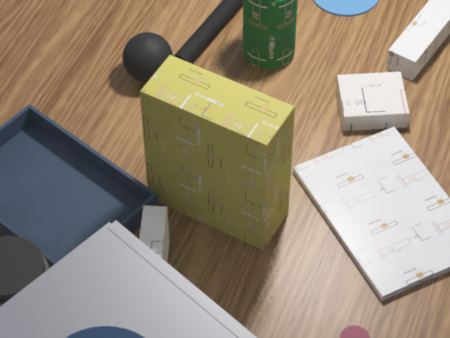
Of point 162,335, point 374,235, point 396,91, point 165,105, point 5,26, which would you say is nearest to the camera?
point 162,335

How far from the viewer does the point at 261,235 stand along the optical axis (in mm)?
1481

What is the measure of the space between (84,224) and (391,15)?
1.774 feet

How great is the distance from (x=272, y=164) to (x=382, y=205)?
0.200 m

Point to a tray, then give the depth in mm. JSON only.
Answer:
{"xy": [61, 186], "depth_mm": 1560}

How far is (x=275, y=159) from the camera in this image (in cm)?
139.9

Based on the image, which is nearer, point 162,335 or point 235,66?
point 162,335

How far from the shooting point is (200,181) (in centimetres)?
146.6

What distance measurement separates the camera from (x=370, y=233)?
59.25 inches

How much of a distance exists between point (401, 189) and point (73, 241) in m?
0.407

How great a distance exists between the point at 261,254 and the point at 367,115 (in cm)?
24.1

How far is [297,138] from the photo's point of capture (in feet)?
5.289

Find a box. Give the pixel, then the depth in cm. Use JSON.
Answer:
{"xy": [372, 101], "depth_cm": 161.3}

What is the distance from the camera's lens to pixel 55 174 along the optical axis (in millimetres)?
1572

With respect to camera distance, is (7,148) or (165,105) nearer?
(165,105)

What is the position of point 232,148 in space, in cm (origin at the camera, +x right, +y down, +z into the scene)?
(0.8, -2.3, 138.6)

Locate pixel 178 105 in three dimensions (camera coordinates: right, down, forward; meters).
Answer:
(-0.052, -0.070, 1.387)

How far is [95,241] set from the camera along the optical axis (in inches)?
48.79

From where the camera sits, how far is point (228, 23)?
5.719 ft
